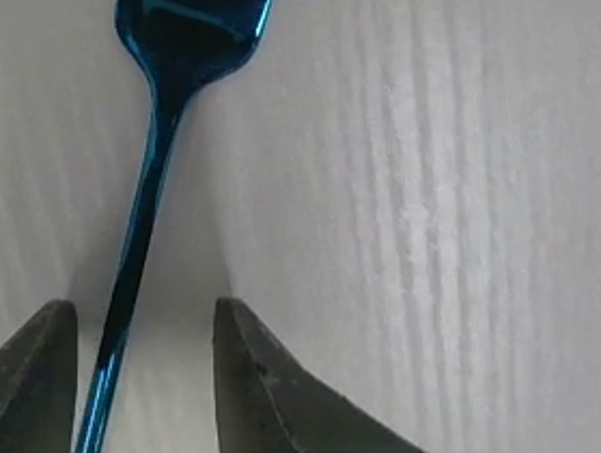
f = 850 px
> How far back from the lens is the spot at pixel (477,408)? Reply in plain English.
Around 16.4 cm.
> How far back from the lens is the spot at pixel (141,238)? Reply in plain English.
Around 14.3 cm.
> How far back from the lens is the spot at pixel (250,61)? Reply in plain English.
Around 13.6 cm.
